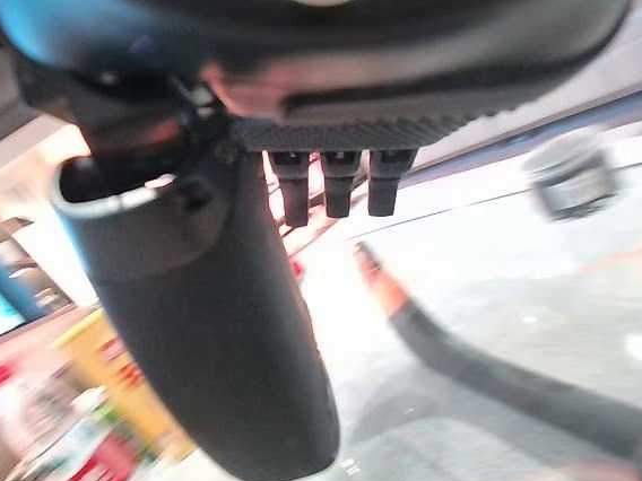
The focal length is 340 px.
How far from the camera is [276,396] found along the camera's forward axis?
0.232ft

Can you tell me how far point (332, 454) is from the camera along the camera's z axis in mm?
93

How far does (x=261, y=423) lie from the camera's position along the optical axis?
0.237 ft

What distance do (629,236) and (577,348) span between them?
0.099m

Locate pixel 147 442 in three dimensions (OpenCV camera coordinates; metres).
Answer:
(-0.193, 0.225, 0.368)

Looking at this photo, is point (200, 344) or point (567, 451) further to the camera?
point (567, 451)

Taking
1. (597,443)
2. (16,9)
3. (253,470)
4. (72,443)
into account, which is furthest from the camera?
(72,443)

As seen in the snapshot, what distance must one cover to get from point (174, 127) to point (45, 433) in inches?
16.45

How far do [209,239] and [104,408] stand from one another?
0.412 metres

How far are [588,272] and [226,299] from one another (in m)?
0.270

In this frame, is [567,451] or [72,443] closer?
[567,451]

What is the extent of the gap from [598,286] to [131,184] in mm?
274

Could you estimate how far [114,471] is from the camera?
333 mm

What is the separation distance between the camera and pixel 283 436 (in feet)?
0.251

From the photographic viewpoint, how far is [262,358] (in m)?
0.065

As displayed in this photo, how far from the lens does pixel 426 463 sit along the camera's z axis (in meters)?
0.201

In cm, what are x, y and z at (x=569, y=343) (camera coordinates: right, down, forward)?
(14.7, 6.2, 20.8)

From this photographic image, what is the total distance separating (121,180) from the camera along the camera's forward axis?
52mm

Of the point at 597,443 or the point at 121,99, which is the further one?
the point at 597,443

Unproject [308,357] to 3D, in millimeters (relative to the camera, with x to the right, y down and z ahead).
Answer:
(-3, 26, 76)

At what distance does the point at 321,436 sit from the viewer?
0.282 ft

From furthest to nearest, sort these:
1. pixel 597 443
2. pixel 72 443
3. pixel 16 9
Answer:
pixel 72 443 > pixel 597 443 > pixel 16 9
